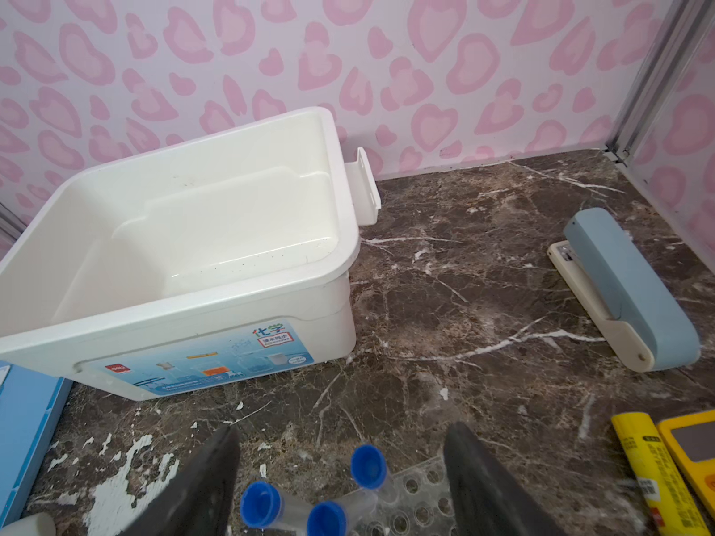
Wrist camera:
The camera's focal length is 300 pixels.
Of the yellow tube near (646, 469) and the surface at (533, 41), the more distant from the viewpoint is the surface at (533, 41).
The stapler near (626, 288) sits two hundred eighty-five millimetres from the camera.
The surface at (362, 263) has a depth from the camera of four hundred eighteen millimetres.
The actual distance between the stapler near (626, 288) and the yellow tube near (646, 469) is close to one hundred thirty-four millimetres.
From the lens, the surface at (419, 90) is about four hundred sixty-three millimetres away.
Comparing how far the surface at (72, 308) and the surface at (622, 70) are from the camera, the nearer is the surface at (72, 308).
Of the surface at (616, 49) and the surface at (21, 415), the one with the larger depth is the surface at (616, 49).
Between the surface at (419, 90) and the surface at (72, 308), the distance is five hundred fifteen millimetres.
